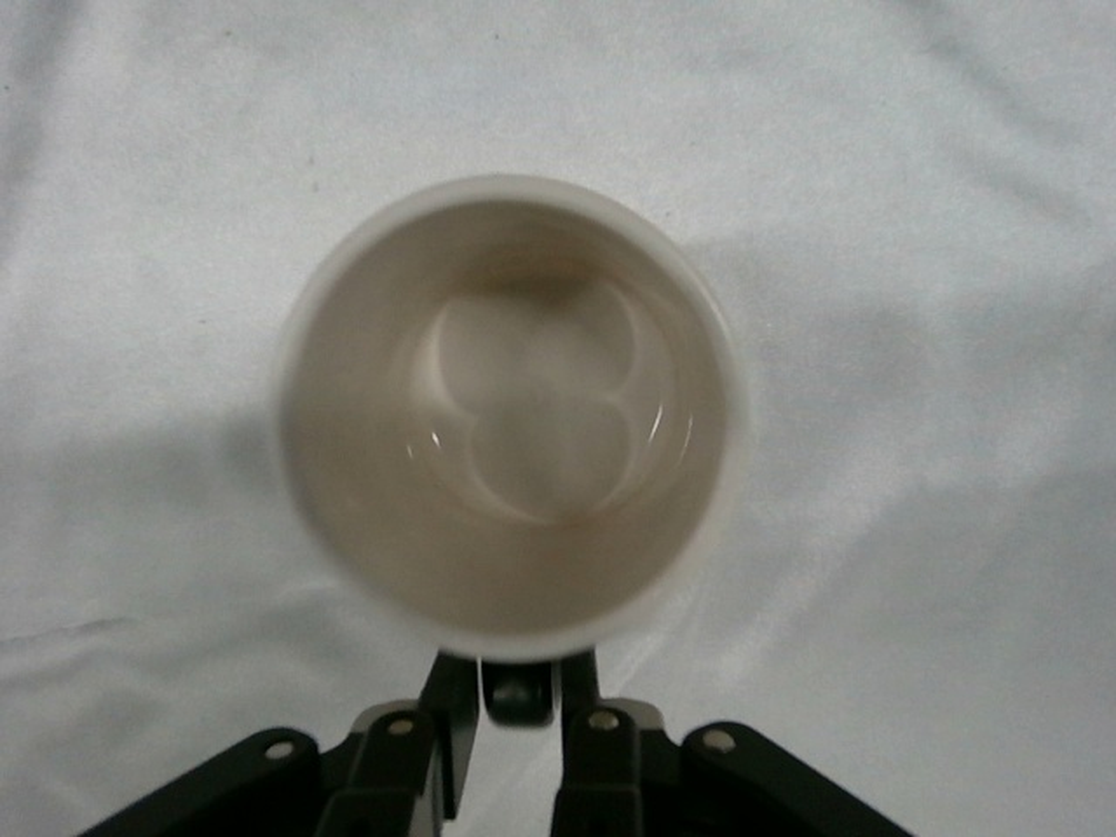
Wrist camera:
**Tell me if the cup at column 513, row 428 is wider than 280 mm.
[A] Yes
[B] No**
B

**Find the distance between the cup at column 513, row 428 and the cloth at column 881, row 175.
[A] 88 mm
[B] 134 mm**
B

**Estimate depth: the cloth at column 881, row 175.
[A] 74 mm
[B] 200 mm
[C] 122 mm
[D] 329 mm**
B

